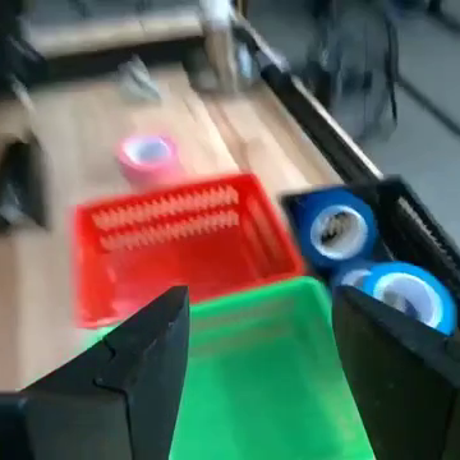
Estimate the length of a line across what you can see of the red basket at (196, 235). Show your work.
True size ≈ 15.2 cm
Edges: (77, 269), (282, 224)
Size in the image = sqrt((282 - 77)^2 + (269 - 224)^2) = 210 px
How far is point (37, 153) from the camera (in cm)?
42.9
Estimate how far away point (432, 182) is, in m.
1.719
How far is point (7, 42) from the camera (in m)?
0.509
